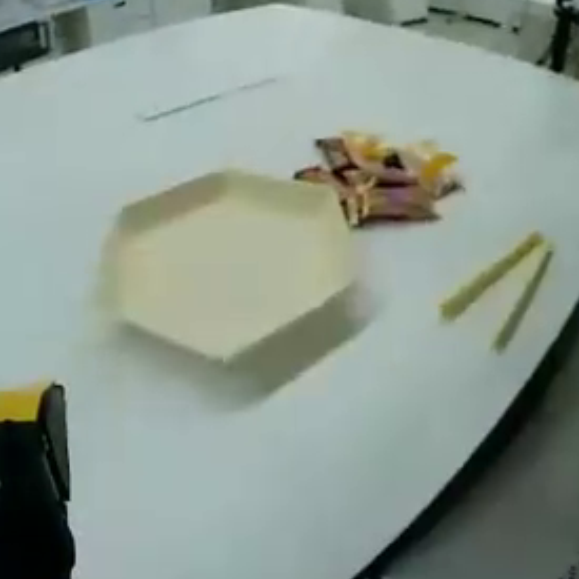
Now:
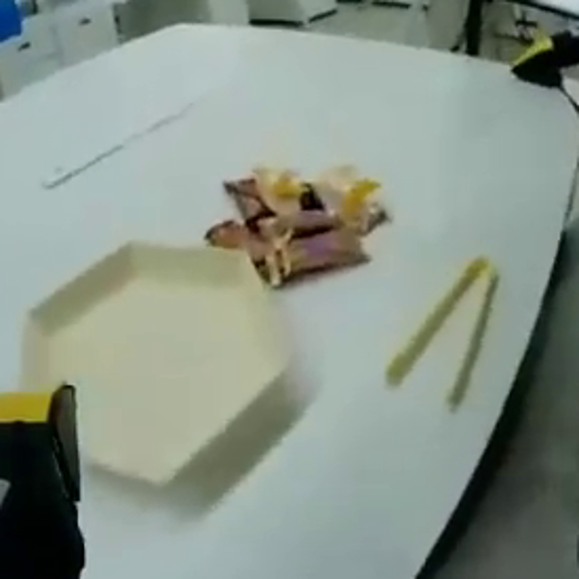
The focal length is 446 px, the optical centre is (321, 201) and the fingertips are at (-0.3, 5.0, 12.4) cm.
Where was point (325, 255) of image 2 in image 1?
[401, 206]
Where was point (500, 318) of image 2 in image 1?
[549, 286]
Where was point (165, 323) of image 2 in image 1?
[247, 238]
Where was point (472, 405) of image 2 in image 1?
[516, 350]
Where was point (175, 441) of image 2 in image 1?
[242, 326]
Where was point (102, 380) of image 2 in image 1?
[178, 277]
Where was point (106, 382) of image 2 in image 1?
[182, 279]
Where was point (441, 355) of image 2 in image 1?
[493, 305]
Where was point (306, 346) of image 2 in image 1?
[372, 276]
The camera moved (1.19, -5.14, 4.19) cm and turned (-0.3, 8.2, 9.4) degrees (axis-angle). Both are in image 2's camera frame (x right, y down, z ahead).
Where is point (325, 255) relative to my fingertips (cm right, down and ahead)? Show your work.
In image 1: (401, 206)
Lens distortion: small
With the camera's turn undone = (401, 206) rotated by (0.3, -8.2, -9.4) degrees = (336, 196)
Disparity in y = 196 − 255 = -59 px
Pixels from centre = 196 − 201 = -5 px
Depth = (focal length × move down − pixels from centre × move ahead) ÷ disparity = (446 × (-5.14) − (-5) × 4.19) ÷ (-59) = (-2292.44 − (-20.95)) ÷ (-59) = -2271.49 ÷ (-59) = 38.5 cm
Right of the camera = (x − centre x) × depth ÷ focal length = (325 − 321) × 38.5 ÷ 446 = 0.3 cm
Down from the camera = (y − centre y) × depth ÷ focal length = (255 − 201) × 38.5 ÷ 446 = 4.7 cm
Offset = (right, down, depth) − fingertips = (0.3, 4.7, 38.5) − (-0.3, 5.0, 12.4) = (0.6, -0.3, 26.1) cm
Between the fingers? no
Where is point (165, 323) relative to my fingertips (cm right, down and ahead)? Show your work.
In image 1: (247, 238)
Lens distortion: too large to triangulate
Estimated depth ≈ 33.2 cm
Right of the camera ≈ -12.5 cm
Down from the camera ≈ 9.8 cm
Offset = (right, down, depth) − fingertips = (-12.5, 9.8, 33.2) − (-0.3, 5.0, 12.4) = (-12.2, 4.8, 20.8) cm
Between the fingers? no
